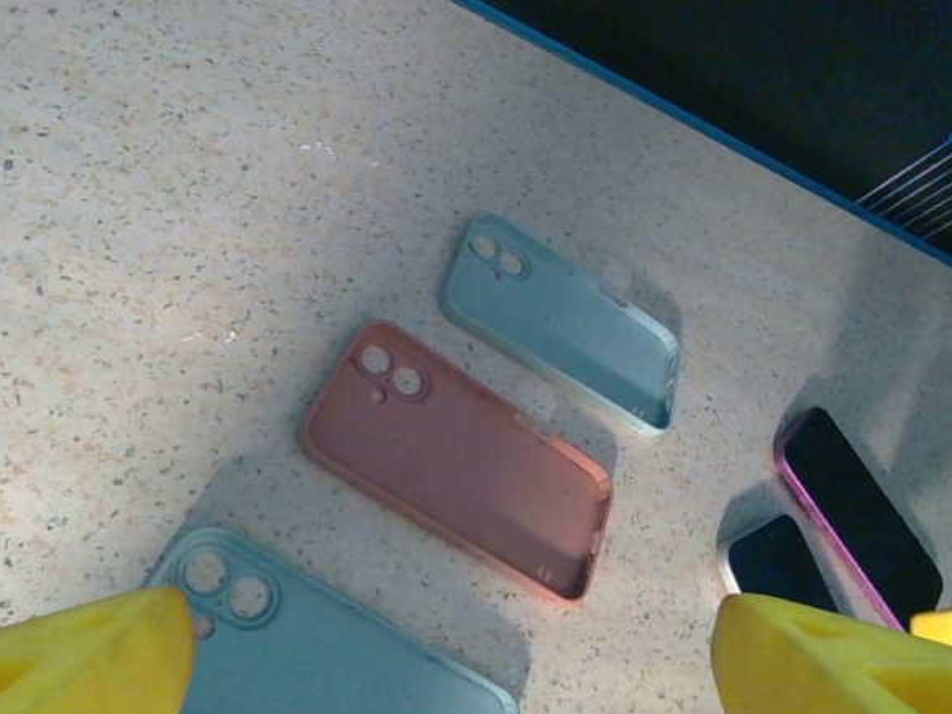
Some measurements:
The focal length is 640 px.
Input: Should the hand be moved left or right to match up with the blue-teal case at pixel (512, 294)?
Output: Right.
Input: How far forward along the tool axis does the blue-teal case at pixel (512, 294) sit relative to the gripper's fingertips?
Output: About 266 millimetres.
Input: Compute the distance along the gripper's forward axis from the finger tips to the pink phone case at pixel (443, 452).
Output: About 180 millimetres.
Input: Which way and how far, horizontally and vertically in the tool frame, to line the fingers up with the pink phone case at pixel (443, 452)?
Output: 3 millimetres to the left / 84 millimetres down.
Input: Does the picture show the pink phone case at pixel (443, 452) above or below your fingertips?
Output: Above.
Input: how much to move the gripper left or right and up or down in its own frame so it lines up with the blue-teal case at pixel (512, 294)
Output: 32 millimetres to the right / 37 millimetres down.
